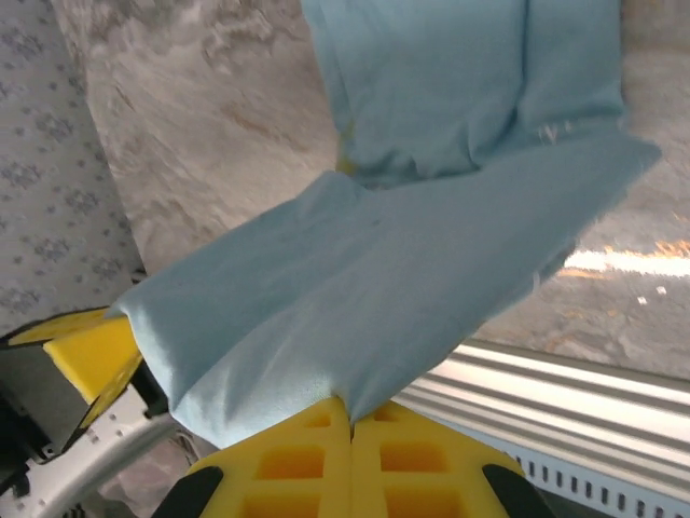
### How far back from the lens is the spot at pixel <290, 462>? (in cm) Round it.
7 centimetres

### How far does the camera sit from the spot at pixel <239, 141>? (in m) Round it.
0.43 metres

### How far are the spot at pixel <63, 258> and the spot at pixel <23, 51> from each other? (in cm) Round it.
30 centimetres

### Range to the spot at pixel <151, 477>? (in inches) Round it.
34 inches

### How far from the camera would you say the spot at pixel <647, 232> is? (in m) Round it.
0.24 metres

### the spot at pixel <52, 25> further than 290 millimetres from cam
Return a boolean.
true

